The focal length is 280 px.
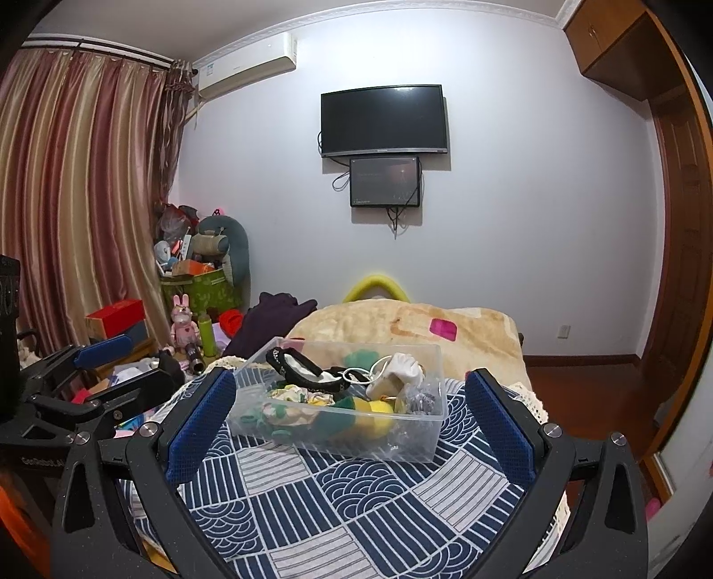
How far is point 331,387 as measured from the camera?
0.351 metres

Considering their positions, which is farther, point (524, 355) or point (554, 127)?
point (524, 355)

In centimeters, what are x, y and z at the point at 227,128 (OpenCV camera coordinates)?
(-89.1, -123.3, 161.7)

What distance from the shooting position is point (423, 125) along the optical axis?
1256 millimetres

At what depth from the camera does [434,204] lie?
1.431 meters

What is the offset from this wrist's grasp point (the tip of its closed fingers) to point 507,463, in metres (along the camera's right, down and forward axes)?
(0.052, 0.020, -0.061)

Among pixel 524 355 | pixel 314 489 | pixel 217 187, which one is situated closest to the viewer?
pixel 314 489

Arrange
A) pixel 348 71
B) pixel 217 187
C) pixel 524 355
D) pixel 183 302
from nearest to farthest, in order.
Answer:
pixel 183 302, pixel 348 71, pixel 524 355, pixel 217 187

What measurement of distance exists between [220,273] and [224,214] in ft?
1.587

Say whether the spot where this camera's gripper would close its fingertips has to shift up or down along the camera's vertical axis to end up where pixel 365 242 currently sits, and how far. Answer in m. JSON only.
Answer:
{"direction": "up", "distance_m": 0.344}

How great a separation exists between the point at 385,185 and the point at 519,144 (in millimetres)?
848

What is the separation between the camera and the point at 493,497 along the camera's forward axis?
17.7 cm

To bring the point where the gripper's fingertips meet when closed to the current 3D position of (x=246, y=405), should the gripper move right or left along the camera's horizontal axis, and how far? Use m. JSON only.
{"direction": "left", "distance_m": 0.115}

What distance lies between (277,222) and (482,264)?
1.296 metres

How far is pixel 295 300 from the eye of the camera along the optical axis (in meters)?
1.156

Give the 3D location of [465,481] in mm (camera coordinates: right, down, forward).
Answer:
(114, 183, 208)

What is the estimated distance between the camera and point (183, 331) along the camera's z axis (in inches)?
40.42

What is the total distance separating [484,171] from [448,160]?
210 millimetres

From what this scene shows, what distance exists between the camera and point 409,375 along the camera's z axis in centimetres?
31.0

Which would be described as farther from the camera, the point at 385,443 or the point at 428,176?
the point at 428,176

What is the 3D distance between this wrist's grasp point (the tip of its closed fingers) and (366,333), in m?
0.658

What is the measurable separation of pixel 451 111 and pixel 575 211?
0.944m

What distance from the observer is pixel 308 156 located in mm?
1542

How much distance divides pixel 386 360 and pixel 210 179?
2.011 meters

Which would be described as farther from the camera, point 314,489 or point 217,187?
point 217,187

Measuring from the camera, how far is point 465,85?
1158 millimetres

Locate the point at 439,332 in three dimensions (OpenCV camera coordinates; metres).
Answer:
(0.267, 0.108, 0.779)
